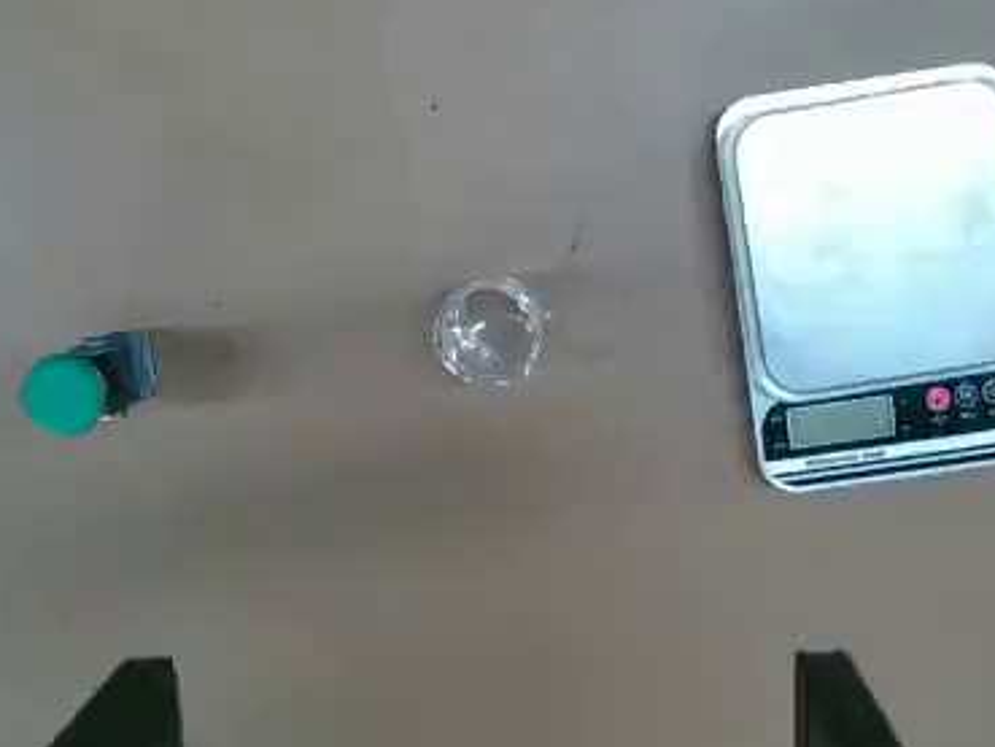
1. If only a small saucer is free to put one down on, which would fit on it more easily, the scale seen at 877,200 or the green button seen at 60,389?
the green button
2. Moving the green button seen at 60,389 away from the photo's centre by pushing: which side is the pusher on, right or left?
right
3. A case fits the green button seen at 60,389 snugly. Would there be room to spare if the scale seen at 877,200 were put in it instead?
no
4. Rotate the picture 90 degrees anticlockwise: which edge, bottom or top, is the green button seen at 60,389 now closer to?
bottom
